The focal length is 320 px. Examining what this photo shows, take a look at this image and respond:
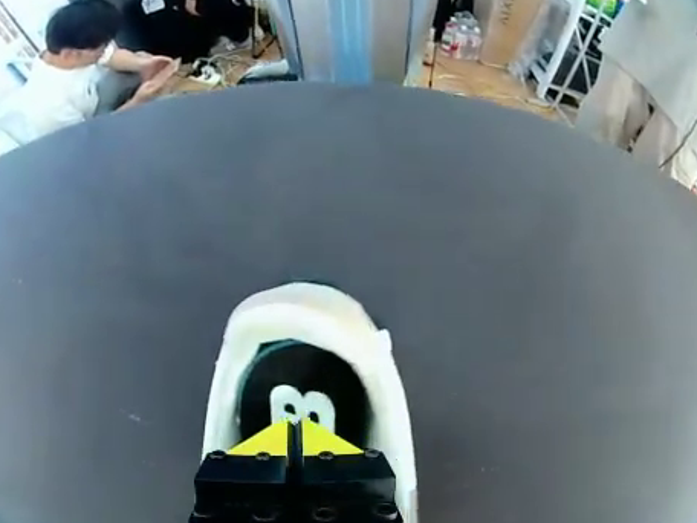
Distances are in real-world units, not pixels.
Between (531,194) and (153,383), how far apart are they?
356 mm

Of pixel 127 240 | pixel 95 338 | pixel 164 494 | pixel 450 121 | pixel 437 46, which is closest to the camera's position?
pixel 164 494

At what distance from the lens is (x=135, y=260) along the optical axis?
0.763 ft

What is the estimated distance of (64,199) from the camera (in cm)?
26.4

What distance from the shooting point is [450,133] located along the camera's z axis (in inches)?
11.37

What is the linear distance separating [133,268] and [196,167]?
0.110 meters

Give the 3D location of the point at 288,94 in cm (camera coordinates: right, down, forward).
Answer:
(-5.7, -18.1, 31.0)

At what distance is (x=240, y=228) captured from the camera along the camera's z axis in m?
0.244

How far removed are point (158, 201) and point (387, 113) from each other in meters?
0.234

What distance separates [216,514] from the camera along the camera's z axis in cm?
5.5

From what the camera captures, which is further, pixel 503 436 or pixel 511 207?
pixel 511 207

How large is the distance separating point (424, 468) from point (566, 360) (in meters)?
0.140

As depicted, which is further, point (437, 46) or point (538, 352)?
point (437, 46)

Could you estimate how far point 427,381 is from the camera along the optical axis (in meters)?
0.201

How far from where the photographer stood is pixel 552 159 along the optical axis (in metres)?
0.286

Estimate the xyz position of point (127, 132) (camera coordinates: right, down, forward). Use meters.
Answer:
(-0.254, -0.166, 0.300)

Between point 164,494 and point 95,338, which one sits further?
point 95,338

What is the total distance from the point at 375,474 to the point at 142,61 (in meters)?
1.393

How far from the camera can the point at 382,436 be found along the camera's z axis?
0.376 ft

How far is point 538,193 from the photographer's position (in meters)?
0.266

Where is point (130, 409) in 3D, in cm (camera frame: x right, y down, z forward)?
(-16.2, 11.0, 18.4)

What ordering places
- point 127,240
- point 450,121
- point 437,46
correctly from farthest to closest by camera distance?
1. point 437,46
2. point 450,121
3. point 127,240

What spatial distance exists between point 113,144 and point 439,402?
1.386 ft
